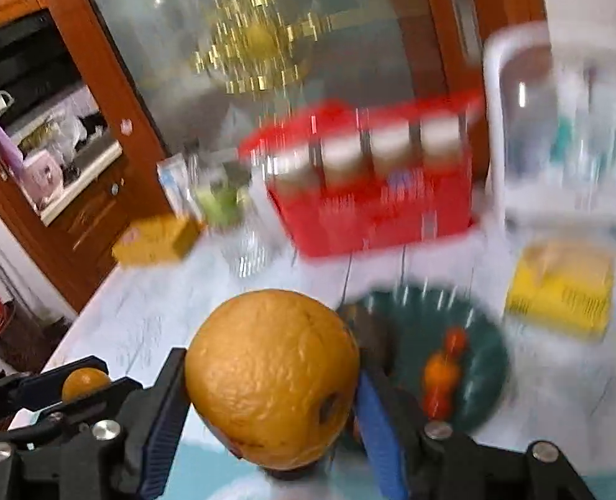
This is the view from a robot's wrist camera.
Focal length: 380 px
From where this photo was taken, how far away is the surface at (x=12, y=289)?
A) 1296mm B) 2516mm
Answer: A
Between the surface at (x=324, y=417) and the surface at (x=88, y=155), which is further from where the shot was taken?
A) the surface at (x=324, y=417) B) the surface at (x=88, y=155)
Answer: B
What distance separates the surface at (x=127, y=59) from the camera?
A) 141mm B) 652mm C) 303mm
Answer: B
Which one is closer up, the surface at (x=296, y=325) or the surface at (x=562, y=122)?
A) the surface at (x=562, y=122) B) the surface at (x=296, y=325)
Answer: B
